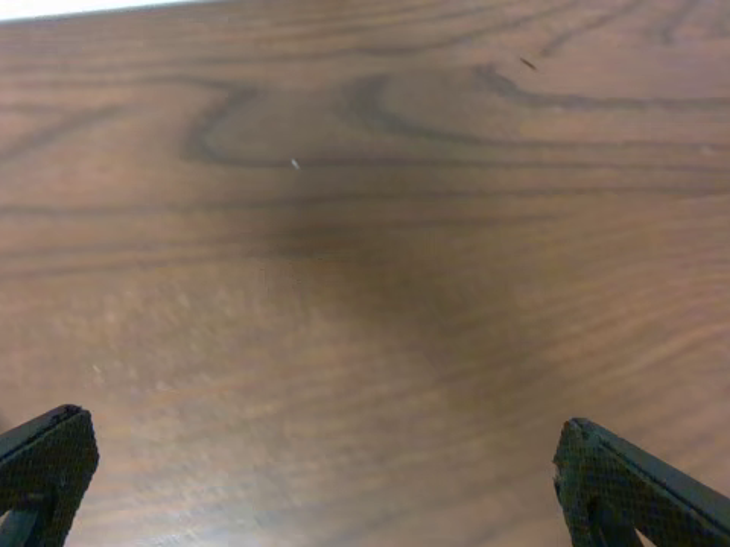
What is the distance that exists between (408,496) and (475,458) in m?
0.037

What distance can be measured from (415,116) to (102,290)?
0.195 metres

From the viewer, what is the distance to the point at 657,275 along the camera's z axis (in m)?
0.277

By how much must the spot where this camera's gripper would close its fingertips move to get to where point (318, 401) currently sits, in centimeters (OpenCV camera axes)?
(-1.4, 2.8, 14.6)

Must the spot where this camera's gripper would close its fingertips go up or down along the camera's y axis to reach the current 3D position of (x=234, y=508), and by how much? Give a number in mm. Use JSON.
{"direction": "down", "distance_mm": 75}

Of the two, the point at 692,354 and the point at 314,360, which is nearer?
the point at 314,360

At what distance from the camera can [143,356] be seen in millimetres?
235

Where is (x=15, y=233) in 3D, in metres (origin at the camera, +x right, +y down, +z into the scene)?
(-0.182, -0.021, 0.241)

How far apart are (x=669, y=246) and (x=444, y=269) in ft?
0.412

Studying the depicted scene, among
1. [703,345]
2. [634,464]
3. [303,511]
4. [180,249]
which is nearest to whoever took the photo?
[634,464]

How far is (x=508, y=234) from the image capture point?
27.3cm

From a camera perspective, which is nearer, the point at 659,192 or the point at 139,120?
the point at 139,120

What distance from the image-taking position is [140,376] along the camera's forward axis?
9.16 inches

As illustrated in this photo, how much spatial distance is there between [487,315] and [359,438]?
9.0cm

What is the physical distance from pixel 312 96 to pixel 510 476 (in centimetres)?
22.5

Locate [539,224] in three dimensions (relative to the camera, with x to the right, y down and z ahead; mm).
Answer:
(94, -27, 276)

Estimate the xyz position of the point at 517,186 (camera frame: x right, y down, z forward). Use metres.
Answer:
(0.084, -0.048, 0.280)

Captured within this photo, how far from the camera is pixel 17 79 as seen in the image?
261 millimetres

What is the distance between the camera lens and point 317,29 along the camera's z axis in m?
0.290

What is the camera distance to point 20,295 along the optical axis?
0.769 ft

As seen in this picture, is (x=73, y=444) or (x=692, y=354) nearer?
(x=73, y=444)

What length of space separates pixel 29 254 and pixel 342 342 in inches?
6.62

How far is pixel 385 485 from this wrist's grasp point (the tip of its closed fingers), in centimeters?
15.6

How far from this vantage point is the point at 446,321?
257mm

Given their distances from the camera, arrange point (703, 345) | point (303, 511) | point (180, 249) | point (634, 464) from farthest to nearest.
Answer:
point (703, 345) > point (180, 249) > point (303, 511) > point (634, 464)

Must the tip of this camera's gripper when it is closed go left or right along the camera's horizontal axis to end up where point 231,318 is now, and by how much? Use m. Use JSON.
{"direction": "left", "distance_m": 0.059}

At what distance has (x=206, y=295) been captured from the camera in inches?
9.68
